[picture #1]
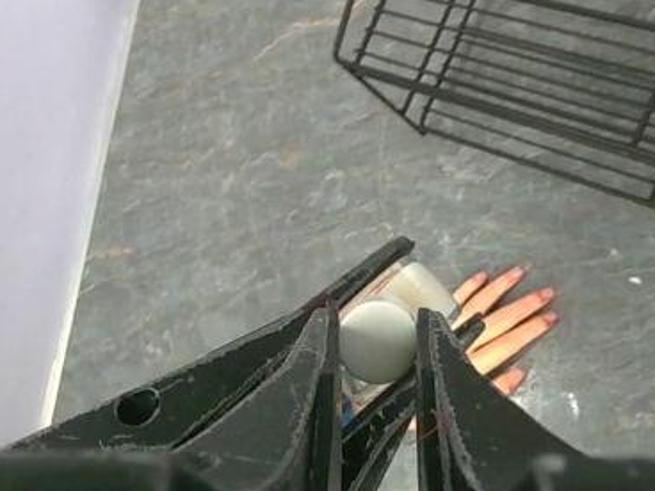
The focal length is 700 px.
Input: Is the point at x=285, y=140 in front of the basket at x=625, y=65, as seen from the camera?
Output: no
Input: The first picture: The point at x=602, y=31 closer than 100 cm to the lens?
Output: yes
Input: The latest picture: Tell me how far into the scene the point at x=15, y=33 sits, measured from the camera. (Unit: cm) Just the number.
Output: 81.3
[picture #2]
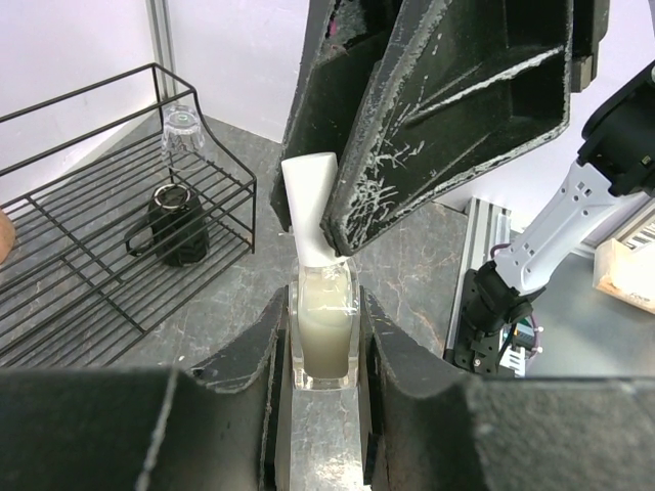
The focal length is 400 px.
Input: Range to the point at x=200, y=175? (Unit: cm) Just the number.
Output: 76.7
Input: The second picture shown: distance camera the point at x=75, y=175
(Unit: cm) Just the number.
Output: 70.4
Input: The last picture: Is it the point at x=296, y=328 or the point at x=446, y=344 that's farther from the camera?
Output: point at x=446, y=344
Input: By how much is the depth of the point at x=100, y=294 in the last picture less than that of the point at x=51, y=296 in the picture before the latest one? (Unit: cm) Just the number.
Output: 27.6
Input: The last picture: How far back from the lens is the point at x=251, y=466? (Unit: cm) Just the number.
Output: 6.5
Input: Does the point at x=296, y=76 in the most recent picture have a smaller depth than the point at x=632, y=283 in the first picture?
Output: no
